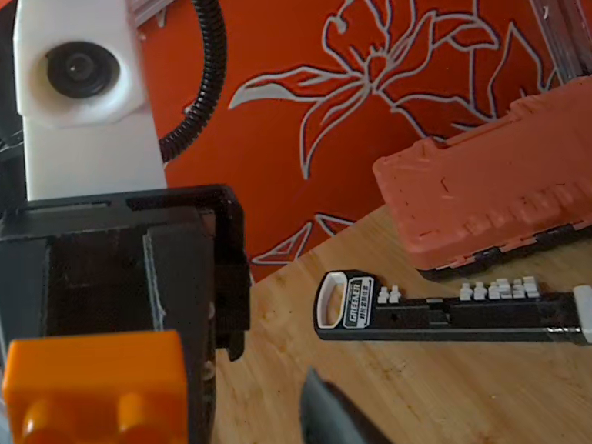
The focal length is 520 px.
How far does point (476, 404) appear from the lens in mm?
620

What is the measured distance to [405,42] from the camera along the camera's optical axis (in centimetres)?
82.3

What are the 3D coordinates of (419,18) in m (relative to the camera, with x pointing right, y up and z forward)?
(0.168, 0.274, 0.815)

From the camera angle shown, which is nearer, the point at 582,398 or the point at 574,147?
the point at 582,398

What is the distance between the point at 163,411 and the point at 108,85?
100 mm

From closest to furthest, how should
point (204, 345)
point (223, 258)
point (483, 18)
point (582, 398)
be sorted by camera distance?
point (204, 345)
point (223, 258)
point (582, 398)
point (483, 18)

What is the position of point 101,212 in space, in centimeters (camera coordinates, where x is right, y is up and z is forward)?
(-6.8, 0.1, 17.7)

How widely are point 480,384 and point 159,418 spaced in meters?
0.577

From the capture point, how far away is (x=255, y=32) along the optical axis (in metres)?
0.723

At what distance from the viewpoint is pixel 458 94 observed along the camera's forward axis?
2.932 ft

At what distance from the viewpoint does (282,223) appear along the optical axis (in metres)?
0.878

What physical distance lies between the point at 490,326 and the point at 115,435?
23.40 inches

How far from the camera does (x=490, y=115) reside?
93.1 centimetres

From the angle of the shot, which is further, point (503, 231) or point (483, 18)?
point (483, 18)

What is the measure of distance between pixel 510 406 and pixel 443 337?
0.083 metres

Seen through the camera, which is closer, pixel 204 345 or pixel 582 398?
pixel 204 345

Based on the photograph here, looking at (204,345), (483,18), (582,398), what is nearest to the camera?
(204,345)

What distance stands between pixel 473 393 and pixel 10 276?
54.5 cm

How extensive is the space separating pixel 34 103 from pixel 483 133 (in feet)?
2.348

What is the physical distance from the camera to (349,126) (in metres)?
0.847

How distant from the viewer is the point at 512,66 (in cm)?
90.6

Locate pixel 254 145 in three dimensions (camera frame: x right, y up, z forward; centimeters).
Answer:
(-6.3, 10.5, 79.9)

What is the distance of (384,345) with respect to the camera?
697mm
